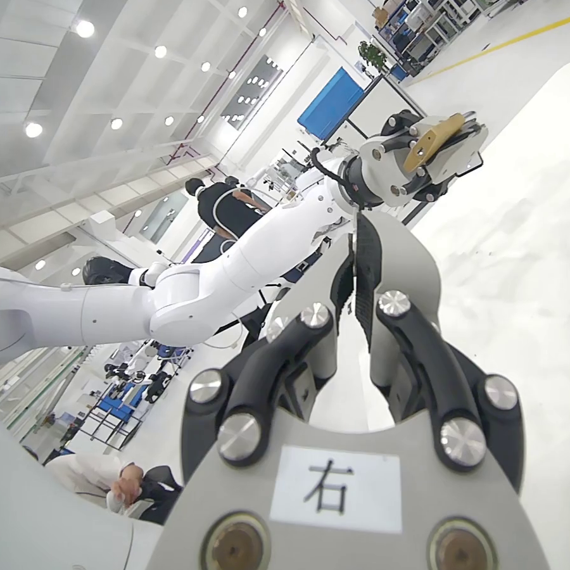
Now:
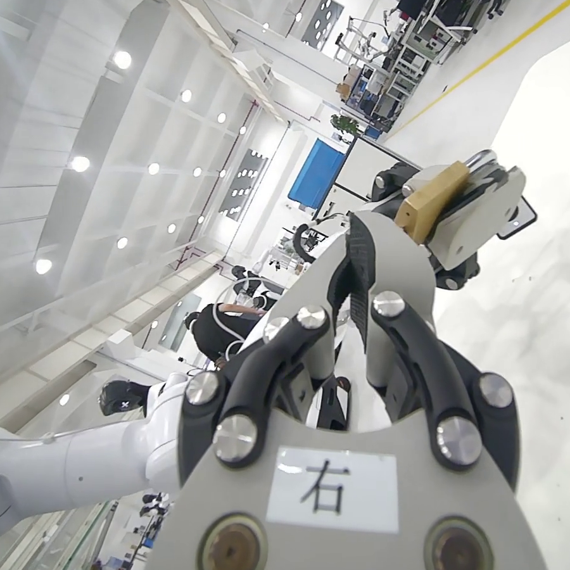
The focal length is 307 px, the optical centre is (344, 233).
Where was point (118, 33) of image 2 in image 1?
out of view
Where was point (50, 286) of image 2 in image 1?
[38, 152]
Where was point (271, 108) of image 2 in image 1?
[298, 15]
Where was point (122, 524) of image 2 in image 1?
[80, 386]
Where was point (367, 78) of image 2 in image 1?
[409, 9]
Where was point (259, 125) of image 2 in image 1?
[281, 30]
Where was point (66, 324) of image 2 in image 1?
[49, 193]
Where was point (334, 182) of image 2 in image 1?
[347, 117]
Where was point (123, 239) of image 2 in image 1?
[118, 120]
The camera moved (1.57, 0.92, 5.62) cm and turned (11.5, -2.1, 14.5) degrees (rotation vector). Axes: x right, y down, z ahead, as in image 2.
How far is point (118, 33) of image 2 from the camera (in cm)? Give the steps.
Match in image 1: out of view, so can't triangulate
Depth by eye ~ 293.1 cm
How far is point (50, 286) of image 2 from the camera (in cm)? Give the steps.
Match in image 1: (38, 152)
Lens distortion: too large to triangulate
Depth by eye ~ 350.6 cm
